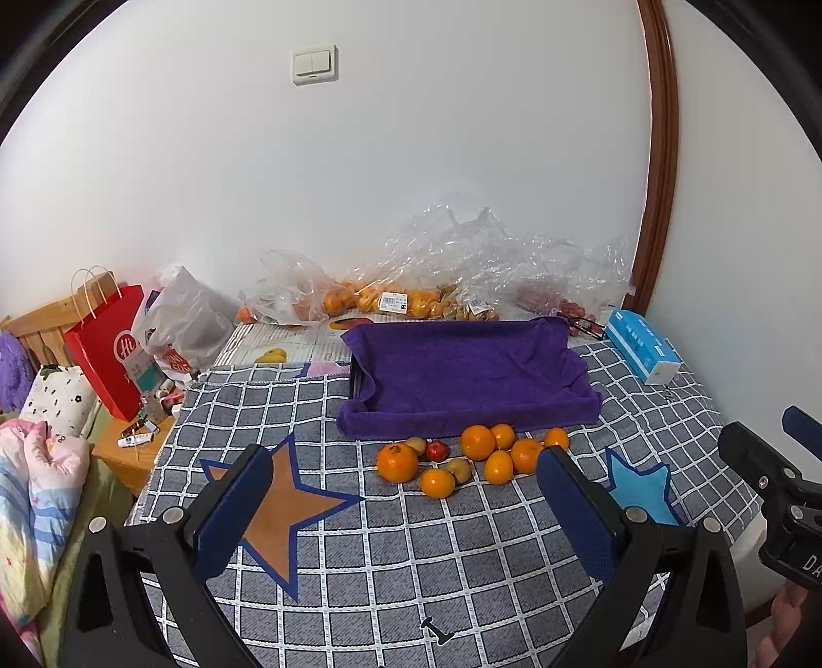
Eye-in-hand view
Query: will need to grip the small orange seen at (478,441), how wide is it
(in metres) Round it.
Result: Maybe 0.04 m.
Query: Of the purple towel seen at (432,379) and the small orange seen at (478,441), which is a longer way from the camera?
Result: My answer is the purple towel.
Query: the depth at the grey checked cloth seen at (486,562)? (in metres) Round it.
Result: Its depth is about 0.24 m.
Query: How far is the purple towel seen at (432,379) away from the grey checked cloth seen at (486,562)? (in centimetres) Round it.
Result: I get 27 cm.
